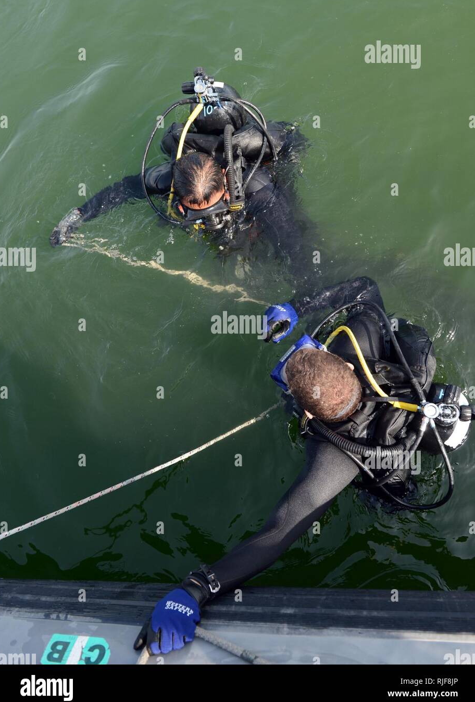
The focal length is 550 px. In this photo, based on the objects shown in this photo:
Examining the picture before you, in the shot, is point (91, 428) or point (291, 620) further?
point (91, 428)

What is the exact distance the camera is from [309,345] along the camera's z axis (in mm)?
2979

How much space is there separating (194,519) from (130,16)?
19.2 feet

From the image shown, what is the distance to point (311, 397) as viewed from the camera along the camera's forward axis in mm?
2541

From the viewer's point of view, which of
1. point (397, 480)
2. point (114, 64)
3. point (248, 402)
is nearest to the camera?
point (397, 480)

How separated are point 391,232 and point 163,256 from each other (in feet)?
6.57

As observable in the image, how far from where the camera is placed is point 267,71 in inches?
230

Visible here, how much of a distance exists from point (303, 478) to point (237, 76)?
4730 mm

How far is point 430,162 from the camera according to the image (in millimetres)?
4897

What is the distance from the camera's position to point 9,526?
164 inches

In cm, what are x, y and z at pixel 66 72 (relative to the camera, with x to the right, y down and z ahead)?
(-201, -328, 647)

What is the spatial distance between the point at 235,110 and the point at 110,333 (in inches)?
82.0

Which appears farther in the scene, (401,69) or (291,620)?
(401,69)

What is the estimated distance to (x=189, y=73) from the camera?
19.7 ft

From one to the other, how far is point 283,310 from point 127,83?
4.15 m

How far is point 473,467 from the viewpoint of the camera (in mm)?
3689

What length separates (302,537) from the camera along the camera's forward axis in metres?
3.71

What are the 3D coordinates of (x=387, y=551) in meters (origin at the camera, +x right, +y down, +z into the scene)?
(0.97, 1.30, 3.57)

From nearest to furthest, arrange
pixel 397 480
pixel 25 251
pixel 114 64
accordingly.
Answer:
pixel 397 480 < pixel 25 251 < pixel 114 64

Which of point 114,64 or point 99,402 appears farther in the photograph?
point 114,64

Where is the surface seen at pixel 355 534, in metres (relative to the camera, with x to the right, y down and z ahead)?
(0.78, 1.22, 3.65)

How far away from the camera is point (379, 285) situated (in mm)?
4417

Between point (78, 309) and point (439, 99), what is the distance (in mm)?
3868
